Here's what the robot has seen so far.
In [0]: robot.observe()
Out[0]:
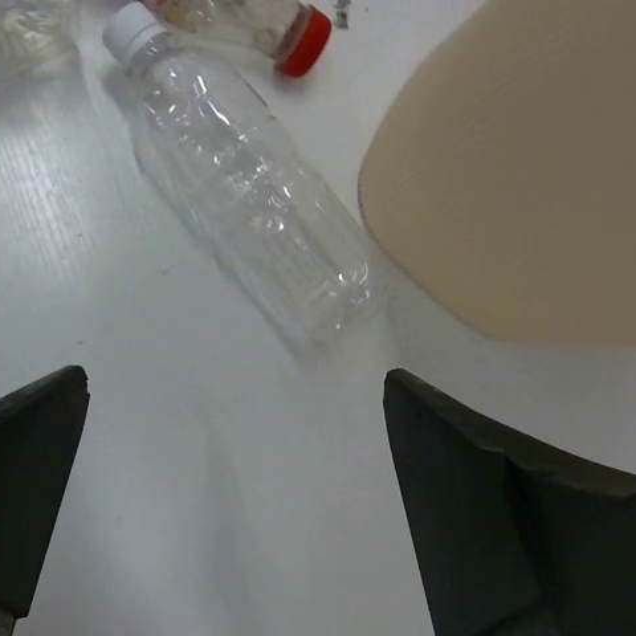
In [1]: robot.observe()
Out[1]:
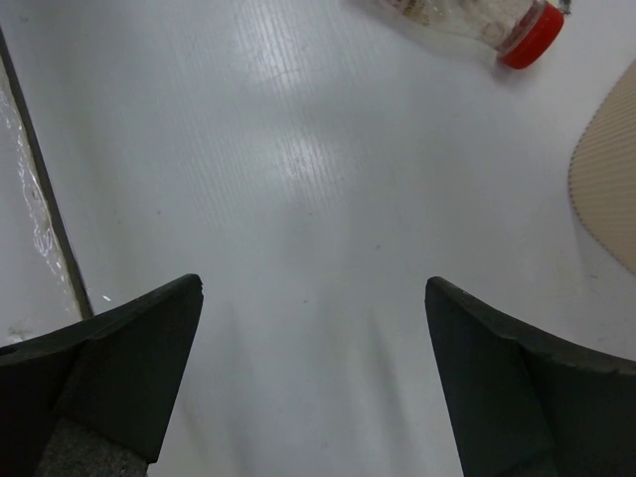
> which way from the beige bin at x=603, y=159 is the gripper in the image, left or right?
left
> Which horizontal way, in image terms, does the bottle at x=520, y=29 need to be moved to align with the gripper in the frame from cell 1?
left
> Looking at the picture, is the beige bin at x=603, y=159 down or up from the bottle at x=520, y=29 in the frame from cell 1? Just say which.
down
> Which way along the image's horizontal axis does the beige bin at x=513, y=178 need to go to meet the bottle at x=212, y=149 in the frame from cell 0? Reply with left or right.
left
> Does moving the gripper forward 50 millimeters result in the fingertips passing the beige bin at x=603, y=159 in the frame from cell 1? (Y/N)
N
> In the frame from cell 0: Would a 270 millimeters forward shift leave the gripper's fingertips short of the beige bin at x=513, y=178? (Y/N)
N
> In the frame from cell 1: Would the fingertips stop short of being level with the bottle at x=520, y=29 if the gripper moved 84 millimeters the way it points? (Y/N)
Y
